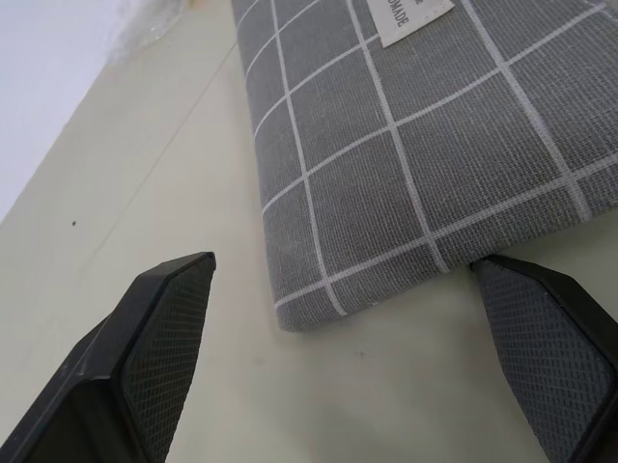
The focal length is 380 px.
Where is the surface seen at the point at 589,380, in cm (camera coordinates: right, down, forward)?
(4.4, 2.3, 6.0)

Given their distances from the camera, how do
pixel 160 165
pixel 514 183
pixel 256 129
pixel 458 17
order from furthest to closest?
pixel 160 165, pixel 256 129, pixel 458 17, pixel 514 183

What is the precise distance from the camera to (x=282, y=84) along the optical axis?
0.15 meters

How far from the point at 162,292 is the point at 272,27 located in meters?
0.14

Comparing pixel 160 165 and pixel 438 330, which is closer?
pixel 438 330

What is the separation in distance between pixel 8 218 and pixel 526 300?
2.184 feet

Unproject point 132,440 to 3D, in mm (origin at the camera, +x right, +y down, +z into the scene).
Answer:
(-28, 33, 60)

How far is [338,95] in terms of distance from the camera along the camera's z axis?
0.13 metres

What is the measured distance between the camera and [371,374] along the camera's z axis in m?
0.10

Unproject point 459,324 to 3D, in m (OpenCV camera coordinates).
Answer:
(0.038, 0.023, 0.095)

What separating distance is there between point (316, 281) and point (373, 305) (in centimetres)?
1.8

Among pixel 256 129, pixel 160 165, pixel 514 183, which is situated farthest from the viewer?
pixel 160 165

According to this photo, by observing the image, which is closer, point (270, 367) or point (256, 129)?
point (270, 367)

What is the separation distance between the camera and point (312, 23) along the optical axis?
0.495 feet

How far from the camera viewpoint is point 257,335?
13.2 centimetres

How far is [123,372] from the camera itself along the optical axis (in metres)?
0.06

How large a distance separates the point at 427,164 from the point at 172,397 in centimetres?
8.0

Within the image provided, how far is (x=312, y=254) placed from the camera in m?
0.12

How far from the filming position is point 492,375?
0.286 feet

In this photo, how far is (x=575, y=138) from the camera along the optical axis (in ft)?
0.26

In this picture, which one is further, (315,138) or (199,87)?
(199,87)

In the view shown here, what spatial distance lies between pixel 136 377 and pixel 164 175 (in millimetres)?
216
